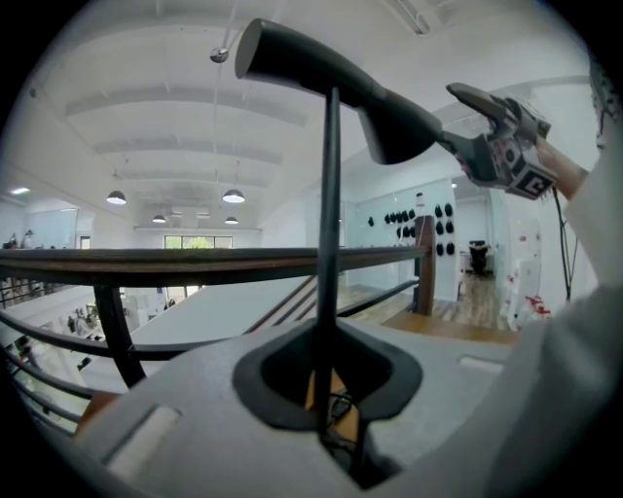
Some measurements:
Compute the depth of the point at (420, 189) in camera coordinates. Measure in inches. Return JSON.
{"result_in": 116.0}

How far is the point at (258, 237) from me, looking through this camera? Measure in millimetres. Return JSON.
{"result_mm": 6233}

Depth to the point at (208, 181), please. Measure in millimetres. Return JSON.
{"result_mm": 3830}

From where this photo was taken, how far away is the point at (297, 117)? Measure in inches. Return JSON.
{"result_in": 101.9}

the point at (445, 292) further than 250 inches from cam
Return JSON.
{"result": false}

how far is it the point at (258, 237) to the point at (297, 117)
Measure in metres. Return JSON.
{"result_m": 4.900}

